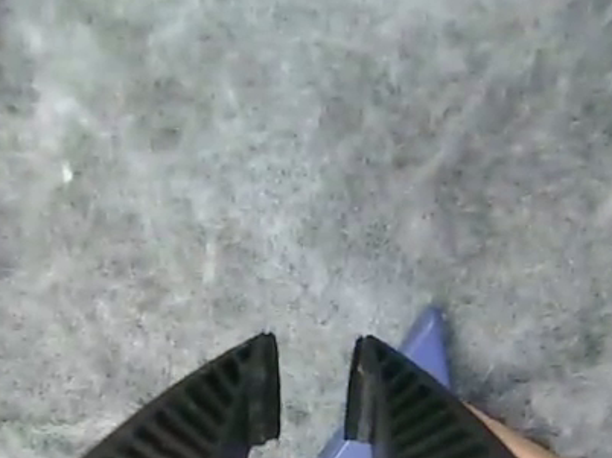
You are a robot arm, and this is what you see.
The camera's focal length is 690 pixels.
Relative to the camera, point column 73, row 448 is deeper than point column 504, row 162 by twenty-two millimetres.
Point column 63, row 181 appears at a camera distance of one hundred fifty-one millimetres.
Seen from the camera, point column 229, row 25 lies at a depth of one hundred thirty-nine millimetres.
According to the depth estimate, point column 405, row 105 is one hundred forty-two millimetres from the camera.
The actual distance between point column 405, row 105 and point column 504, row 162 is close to twenty-four millimetres.
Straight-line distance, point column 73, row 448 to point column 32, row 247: fifty millimetres.
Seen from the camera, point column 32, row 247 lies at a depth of one hundred fifty-four millimetres.
